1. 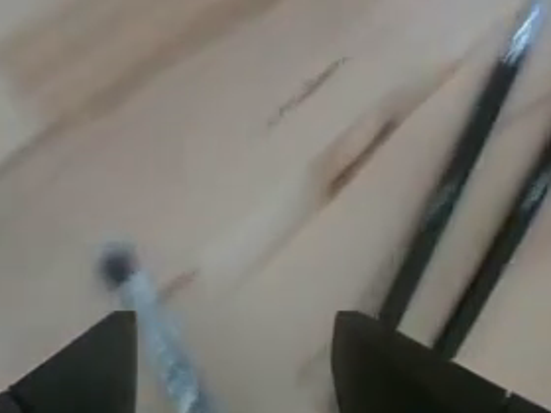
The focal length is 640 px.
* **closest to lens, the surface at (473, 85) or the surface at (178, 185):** surface at (178, 185)
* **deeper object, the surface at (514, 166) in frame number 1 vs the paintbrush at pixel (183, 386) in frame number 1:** surface at (514, 166) in frame number 1
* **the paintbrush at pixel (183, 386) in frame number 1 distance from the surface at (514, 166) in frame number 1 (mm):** 101
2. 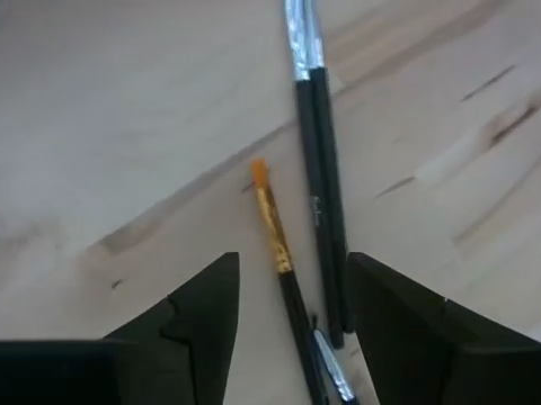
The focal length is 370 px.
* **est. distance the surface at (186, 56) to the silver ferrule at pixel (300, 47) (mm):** 44
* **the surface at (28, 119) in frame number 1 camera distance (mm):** 136
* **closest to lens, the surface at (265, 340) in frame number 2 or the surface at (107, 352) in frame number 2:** surface at (107, 352) in frame number 2
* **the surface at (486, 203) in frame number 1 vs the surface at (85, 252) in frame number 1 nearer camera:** surface at (85, 252) in frame number 1
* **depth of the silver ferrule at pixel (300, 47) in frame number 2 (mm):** 143
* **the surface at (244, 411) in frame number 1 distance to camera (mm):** 136
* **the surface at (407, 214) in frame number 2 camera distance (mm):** 150
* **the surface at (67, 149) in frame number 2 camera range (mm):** 133
